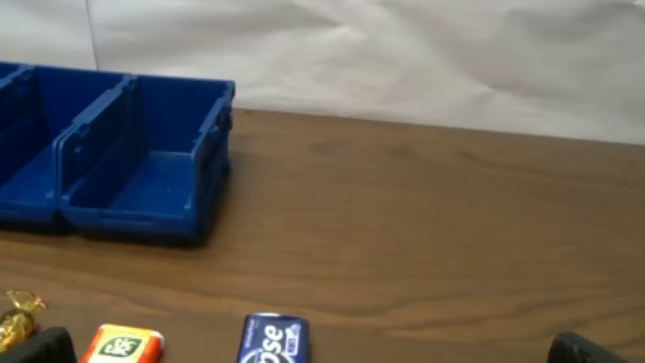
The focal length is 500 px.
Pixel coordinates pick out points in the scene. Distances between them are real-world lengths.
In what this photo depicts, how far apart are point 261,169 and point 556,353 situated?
1.367 ft

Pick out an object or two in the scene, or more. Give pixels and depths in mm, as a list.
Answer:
- white backdrop [440, 6]: 546 mm

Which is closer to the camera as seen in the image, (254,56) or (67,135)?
(67,135)

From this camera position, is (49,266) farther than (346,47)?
No

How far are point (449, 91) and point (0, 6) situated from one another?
0.54 m

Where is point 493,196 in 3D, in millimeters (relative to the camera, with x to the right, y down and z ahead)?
(169, 15, 492)

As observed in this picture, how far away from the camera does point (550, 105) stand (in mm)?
603

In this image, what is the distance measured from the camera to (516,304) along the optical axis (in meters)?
0.36

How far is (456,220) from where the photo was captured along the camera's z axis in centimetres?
44.9

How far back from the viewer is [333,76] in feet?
1.95

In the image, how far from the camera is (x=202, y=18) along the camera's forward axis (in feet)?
1.85

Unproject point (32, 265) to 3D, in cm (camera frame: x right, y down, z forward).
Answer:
(-20.7, 6.0, 35.0)

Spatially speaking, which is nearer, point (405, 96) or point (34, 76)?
point (34, 76)

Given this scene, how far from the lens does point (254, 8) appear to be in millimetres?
554

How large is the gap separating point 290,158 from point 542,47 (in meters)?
0.31

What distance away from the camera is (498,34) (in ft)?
1.83

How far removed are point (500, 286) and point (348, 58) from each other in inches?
12.55

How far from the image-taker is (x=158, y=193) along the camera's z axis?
1.436 feet
